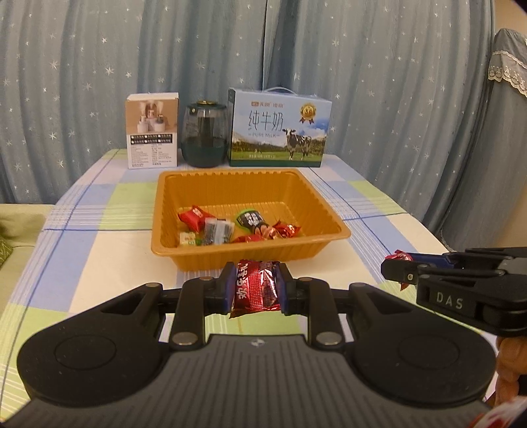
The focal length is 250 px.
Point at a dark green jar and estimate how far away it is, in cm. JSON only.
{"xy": [204, 142], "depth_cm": 59.0}
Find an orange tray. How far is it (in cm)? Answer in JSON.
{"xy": [282, 195], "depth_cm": 50.4}
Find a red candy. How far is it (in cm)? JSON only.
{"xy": [194, 217], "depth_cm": 38.8}
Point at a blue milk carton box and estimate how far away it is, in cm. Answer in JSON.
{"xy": [280, 128], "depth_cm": 63.6}
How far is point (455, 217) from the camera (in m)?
1.11
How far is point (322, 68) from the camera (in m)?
0.76
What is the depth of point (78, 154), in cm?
73.1
